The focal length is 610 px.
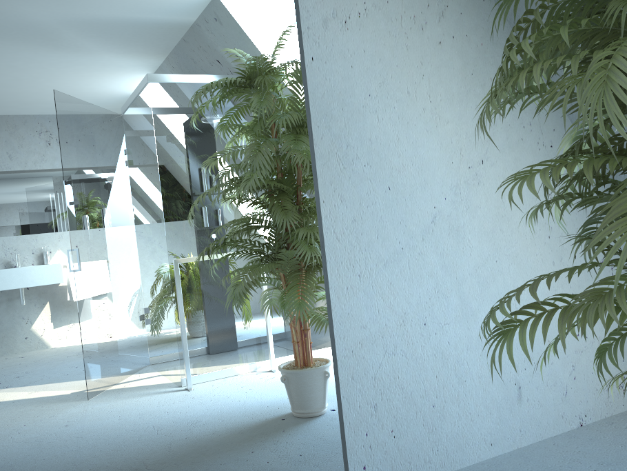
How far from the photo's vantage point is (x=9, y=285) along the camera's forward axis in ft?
5.46

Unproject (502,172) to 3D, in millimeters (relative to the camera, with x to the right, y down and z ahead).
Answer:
(764, -256, 2468)

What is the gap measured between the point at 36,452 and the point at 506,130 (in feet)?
6.64

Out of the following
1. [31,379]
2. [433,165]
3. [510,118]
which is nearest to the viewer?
[31,379]

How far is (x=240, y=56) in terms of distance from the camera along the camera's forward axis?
199 centimetres

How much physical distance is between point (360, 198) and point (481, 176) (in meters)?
0.57

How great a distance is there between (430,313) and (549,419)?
0.76m

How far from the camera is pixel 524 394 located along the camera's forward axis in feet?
8.12

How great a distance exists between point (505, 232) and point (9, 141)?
181 centimetres

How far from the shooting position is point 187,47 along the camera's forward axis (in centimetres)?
192

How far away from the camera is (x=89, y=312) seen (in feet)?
5.75

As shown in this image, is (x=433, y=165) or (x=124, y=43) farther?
(x=433, y=165)

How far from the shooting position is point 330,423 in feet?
6.86

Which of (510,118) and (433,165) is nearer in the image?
(433,165)

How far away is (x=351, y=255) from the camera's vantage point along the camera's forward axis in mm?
2136

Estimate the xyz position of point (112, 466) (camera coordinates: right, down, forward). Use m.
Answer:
(-0.58, 0.67, 1.77)

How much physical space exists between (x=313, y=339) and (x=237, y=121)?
770mm

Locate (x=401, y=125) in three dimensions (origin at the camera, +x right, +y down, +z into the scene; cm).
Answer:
(32, -41, 225)

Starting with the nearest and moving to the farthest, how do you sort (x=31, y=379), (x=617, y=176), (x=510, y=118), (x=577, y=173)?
(x=577, y=173) → (x=31, y=379) → (x=510, y=118) → (x=617, y=176)

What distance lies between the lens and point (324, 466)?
6.80 feet

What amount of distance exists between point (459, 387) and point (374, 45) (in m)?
1.31

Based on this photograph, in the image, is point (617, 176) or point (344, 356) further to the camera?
point (617, 176)

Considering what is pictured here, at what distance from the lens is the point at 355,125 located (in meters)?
2.16
